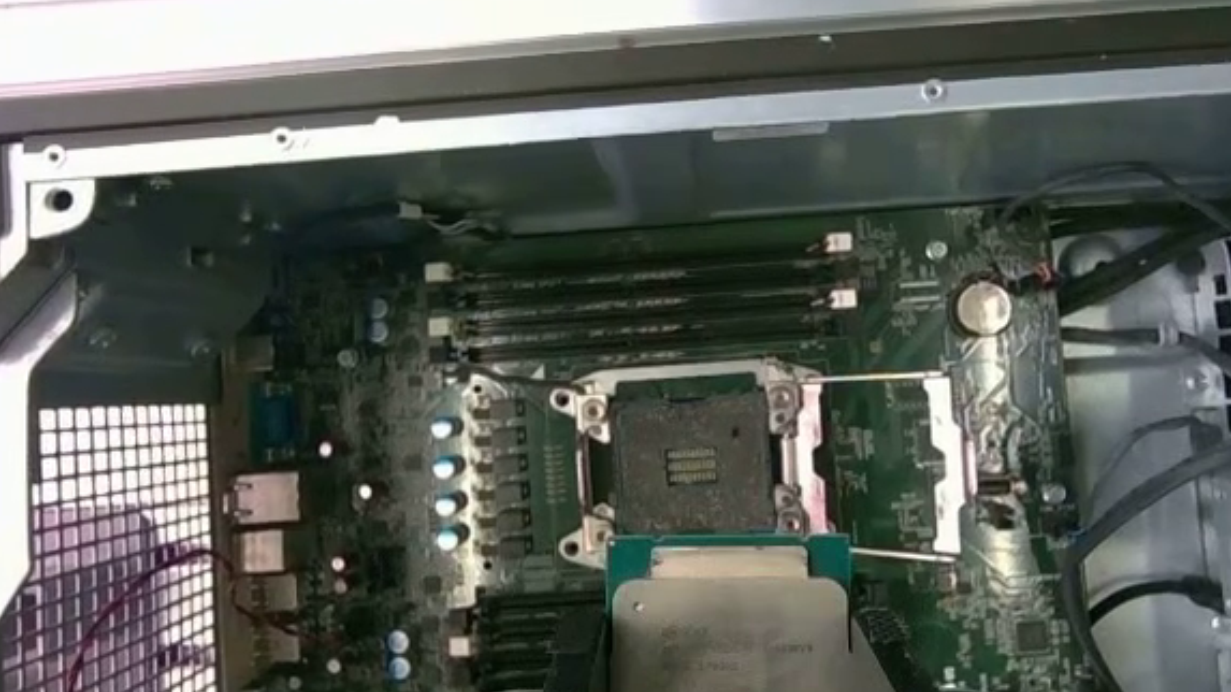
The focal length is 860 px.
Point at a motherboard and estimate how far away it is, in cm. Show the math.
Position in the image: (478, 407)
Edge pixels: (245, 471), (1068, 471)
Apparent size = 1068 − 245 = 823 px
True size ≈ 30.0 cm
Distance from the camera = focal length × true size / apparent size = 860 × 30.0 / 823 = 31.3 cm
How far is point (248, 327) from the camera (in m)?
0.304
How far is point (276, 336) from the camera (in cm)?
31.1
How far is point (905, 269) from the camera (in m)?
0.325
